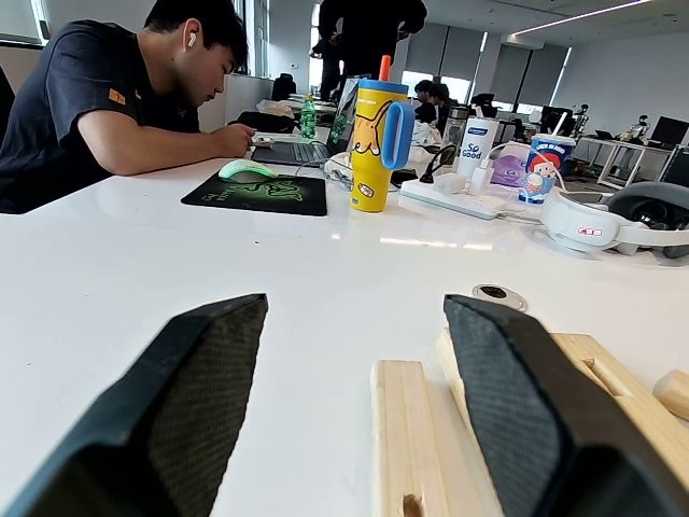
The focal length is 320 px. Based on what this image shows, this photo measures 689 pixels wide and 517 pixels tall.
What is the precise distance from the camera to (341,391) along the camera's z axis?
0.751 ft

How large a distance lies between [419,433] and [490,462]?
0.406 ft

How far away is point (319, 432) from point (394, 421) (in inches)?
1.85

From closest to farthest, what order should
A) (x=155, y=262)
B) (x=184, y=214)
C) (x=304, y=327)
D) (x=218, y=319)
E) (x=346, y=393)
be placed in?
(x=218, y=319)
(x=346, y=393)
(x=304, y=327)
(x=155, y=262)
(x=184, y=214)

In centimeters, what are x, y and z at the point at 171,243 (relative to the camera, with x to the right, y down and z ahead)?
(-22.1, -4.7, 40.0)

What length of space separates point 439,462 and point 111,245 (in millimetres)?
410

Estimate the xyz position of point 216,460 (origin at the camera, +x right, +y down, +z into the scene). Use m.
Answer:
(-0.029, 0.038, 0.069)

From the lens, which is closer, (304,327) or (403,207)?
(304,327)

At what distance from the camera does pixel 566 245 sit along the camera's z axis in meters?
0.553

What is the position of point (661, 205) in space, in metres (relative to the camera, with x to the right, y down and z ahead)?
(0.577, -0.144, 0.604)

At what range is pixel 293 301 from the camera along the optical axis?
12.64 inches

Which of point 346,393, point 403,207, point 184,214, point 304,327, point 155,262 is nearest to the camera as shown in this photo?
point 346,393

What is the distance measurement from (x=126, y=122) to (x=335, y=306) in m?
0.610

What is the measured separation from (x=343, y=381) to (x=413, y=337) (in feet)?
0.280

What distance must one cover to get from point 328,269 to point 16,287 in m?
0.291

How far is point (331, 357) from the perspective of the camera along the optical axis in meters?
0.257

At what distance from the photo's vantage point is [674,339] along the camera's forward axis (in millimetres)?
338

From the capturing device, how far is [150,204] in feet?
1.679

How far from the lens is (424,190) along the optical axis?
27.86 inches

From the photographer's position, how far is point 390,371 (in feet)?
0.745

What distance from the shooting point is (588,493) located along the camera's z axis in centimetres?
4.9

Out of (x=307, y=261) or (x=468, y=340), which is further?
(x=307, y=261)

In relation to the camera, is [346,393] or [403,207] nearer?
[346,393]
